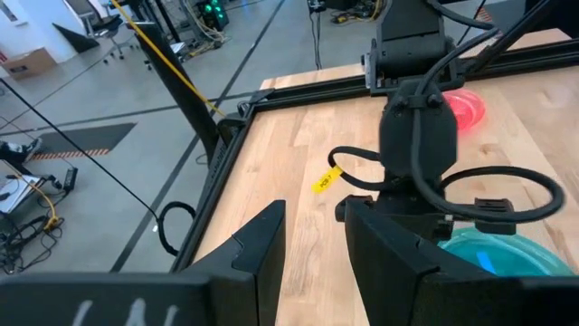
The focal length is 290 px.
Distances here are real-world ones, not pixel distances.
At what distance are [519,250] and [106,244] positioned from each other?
7.005ft

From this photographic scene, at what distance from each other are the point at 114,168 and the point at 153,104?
3.482 ft

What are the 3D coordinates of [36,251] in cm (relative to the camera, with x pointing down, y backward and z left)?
(58.1, -197.8, 174.3)

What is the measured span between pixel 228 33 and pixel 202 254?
479.7cm

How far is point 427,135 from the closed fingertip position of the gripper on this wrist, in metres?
0.157

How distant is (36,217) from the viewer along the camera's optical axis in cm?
221.3

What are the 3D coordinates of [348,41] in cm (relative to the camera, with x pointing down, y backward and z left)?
(-137.6, -321.9, -62.7)

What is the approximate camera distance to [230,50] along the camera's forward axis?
3.981 metres

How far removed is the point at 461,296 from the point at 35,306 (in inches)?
2.35

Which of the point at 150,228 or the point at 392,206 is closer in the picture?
the point at 392,206

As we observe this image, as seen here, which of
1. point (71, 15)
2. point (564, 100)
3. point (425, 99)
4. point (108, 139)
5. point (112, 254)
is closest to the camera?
point (425, 99)

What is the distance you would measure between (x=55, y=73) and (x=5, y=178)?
3.780 meters

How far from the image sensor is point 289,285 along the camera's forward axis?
1.295ft

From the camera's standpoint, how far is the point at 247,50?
3.807 meters

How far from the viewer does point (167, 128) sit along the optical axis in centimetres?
277.7

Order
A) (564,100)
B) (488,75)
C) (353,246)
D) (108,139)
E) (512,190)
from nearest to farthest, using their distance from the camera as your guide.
1. (353,246)
2. (512,190)
3. (564,100)
4. (488,75)
5. (108,139)

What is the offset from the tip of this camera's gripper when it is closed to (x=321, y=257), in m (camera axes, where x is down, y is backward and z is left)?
(0.110, -0.304, -0.032)

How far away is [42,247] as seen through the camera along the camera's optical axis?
1.985 m

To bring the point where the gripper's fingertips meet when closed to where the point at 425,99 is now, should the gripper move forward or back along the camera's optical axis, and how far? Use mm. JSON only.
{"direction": "forward", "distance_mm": 112}

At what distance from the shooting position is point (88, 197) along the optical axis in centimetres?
228.2

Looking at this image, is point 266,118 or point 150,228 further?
point 150,228

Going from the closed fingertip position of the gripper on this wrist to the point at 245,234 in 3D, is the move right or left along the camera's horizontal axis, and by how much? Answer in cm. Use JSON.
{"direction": "left", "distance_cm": 2.2}

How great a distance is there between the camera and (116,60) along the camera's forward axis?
511.2 cm

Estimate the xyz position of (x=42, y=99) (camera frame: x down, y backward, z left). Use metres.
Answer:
(-1.049, -4.539, 3.901)

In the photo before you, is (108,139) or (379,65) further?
(108,139)

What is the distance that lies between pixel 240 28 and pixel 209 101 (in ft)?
7.297

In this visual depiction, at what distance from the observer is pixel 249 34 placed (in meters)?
4.266
